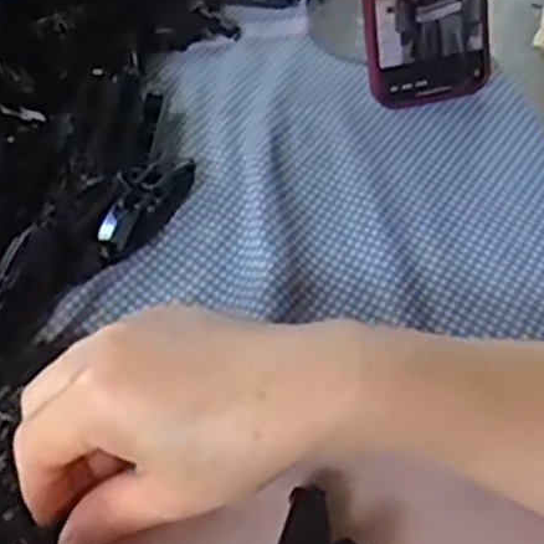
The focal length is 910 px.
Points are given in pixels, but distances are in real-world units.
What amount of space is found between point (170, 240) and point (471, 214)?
155 mm

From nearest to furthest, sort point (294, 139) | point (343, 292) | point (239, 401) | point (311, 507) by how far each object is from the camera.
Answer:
point (239, 401) < point (311, 507) < point (343, 292) < point (294, 139)

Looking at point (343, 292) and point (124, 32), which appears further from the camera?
point (124, 32)

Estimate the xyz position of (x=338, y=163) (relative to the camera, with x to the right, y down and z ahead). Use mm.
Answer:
(36, -60, 495)

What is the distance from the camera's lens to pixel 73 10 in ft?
1.77

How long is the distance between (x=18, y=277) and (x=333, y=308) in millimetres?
140

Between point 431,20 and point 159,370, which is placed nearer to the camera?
point 159,370

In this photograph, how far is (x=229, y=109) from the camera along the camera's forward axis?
20.98 inches

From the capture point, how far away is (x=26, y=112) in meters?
0.48

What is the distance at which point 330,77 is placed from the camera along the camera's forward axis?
0.56 metres

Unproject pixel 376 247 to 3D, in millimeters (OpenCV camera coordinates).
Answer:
(52, -12, 449)

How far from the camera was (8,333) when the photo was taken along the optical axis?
15.20 inches

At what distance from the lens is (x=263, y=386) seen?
11.60 inches

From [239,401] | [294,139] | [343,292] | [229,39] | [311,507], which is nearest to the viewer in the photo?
[239,401]

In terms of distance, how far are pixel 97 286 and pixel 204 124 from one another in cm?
14.0

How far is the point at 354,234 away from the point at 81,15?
22.2 centimetres

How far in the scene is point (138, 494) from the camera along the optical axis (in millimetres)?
312

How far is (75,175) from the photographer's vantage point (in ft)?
1.56

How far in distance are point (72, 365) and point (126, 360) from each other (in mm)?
25

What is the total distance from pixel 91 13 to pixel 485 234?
0.27 metres

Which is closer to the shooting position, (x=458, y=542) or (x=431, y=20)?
(x=458, y=542)

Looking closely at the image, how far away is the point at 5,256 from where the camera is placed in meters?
0.41

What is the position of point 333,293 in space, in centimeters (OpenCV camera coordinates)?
(2.9, 1.0, 42.6)
